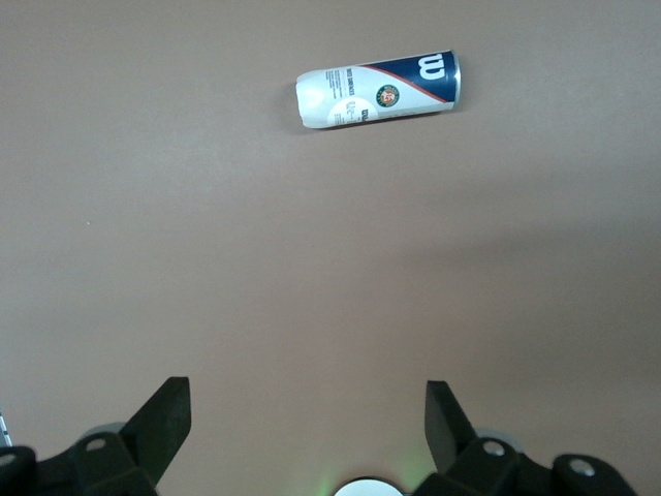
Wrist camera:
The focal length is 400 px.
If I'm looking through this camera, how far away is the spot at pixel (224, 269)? About 25.6 in.
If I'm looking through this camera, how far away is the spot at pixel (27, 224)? About 25.5 in.
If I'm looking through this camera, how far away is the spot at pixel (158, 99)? About 23.6 in.
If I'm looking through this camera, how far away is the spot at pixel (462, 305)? About 25.5 in.
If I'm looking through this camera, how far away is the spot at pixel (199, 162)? About 24.3 in.
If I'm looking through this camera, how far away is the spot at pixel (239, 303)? About 26.1 in.
